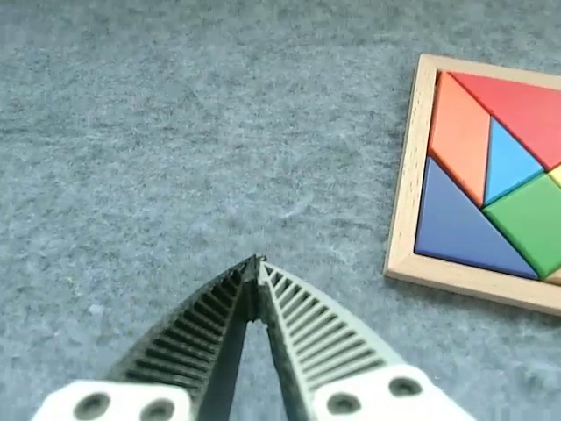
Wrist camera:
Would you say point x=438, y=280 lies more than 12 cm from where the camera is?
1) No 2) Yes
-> 2
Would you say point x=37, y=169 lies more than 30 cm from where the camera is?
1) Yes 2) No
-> 2
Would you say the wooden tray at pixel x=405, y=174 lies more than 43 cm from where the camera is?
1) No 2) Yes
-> 1
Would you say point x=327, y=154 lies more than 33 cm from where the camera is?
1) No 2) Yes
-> 1
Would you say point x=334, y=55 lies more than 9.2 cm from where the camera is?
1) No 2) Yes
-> 2
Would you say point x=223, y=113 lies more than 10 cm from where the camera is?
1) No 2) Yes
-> 2
